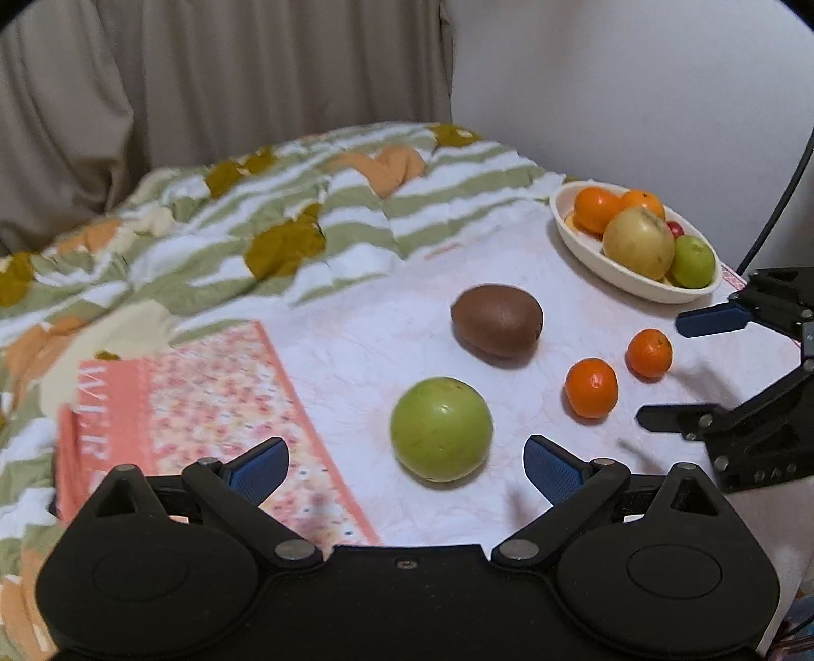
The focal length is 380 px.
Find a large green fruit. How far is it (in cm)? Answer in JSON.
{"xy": [442, 427], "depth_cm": 17.5}
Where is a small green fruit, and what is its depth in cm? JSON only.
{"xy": [693, 262], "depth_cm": 27.2}
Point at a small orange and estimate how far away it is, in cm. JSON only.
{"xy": [591, 389], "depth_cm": 20.5}
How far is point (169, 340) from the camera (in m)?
0.512
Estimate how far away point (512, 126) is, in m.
1.048
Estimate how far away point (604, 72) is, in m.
0.676
